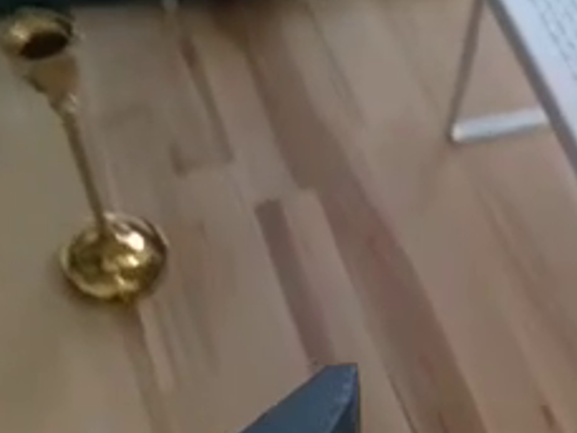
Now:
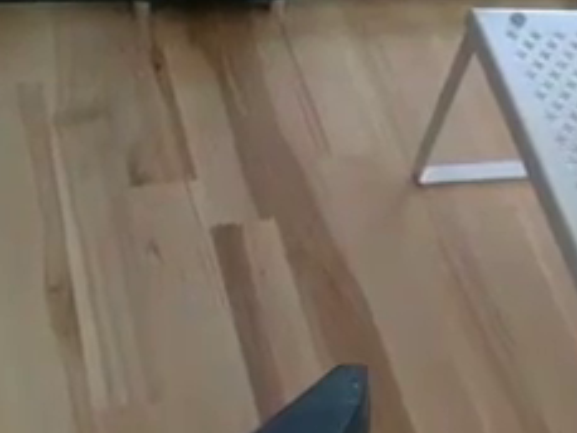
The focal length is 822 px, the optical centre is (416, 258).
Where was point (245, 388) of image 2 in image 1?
[299, 353]
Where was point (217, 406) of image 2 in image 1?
[274, 371]
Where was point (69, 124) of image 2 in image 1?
[112, 121]
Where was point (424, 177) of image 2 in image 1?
[457, 133]
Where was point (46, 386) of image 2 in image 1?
[114, 369]
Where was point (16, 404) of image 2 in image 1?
[88, 388]
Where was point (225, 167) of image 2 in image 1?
[262, 145]
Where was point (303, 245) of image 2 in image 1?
[344, 213]
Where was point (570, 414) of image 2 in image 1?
out of view
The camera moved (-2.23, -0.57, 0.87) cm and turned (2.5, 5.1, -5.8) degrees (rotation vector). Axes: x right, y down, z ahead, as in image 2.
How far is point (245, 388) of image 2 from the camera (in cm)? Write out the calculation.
Match in image 1: (299, 353)
Lens distortion: small
Corrected for the turn = (299, 353) rotated by (-2.5, -5.1, 5.8) degrees = (211, 375)
Parallax in x = 211 - 245 = -34 px
Pixels from centre = 211 - 416 = -205 px
Depth = (focal length * move right - pixels from centre * move ahead) / parallax = (822 * (-2.23) - (-205) * 0.87) / (-34) = (-1833.06 - (-178.35)) / (-34) = -1654.71 / (-34) = 48.7 cm
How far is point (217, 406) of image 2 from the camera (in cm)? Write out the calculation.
Match in image 1: (274, 371)
Lens distortion: small
Corrected for the turn = (274, 371) rotated by (-2.5, -5.1, 5.8) degrees = (183, 391)
Parallax in x = 183 - 217 = -34 px
Pixels from centre = 183 - 416 = -233 px
Depth = (focal length * move right - pixels from centre * move ahead) / parallax = (822 * (-2.23) - (-233) * 0.87) / (-34) = (-1833.06 - (-202.71)) / (-34) = -1630.35 / (-34) = 48.0 cm
